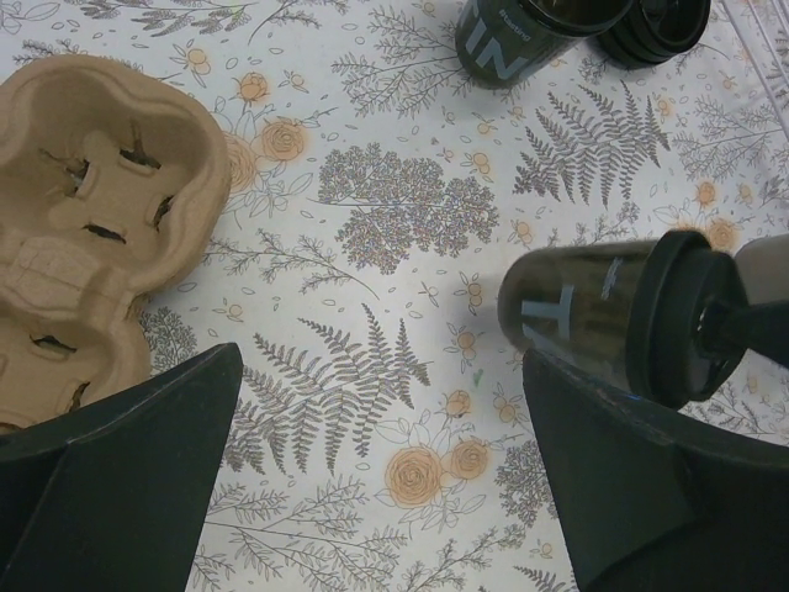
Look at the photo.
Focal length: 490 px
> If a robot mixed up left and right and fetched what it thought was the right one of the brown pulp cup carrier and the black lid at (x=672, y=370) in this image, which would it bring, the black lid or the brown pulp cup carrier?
the brown pulp cup carrier
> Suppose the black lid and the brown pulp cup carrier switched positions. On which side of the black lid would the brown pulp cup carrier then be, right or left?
right
